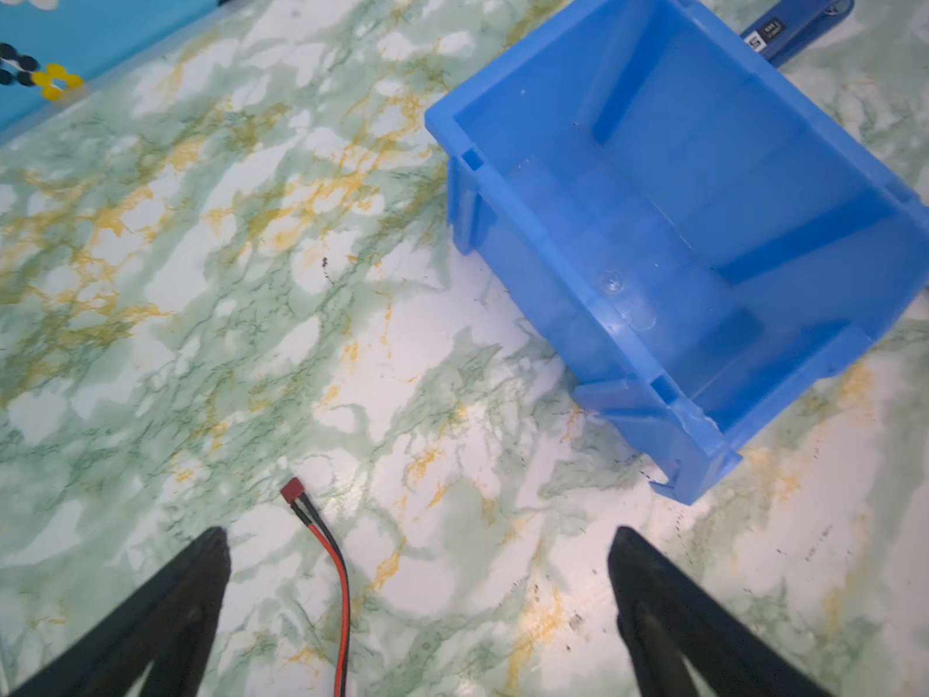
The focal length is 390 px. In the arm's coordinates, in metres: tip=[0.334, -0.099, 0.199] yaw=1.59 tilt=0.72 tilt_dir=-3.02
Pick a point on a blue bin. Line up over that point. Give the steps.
Blue bin: pixel (710, 248)
Going straight down, the gripper lands at: (428, 472)
Gap right in the image: about 0.203 m
Gap up in the image: about 0.144 m
Image right, in the arm's axes = (cos(yaw), sin(yaw)) = (cos(1.59), sin(1.59)) = (-0.019, 1.000)
Image up, in the arm's axes = (-sin(yaw), cos(yaw)) = (-1.000, -0.019)
Move = gap right * image right + gap up * image up = 0.203 * (-0.019, 1.000) + 0.144 * (-1.000, -0.019) = (-0.148, 0.200) m
New position = tip + move = (0.334, -0.099) + (-0.148, 0.200) = (0.186, 0.101) m
Distance to move = sqrt((-0.148)^2 + 0.200^2) = 0.249 m
Lined up before the move (within 0.02 m)? 0.249 >= 0.02, so no
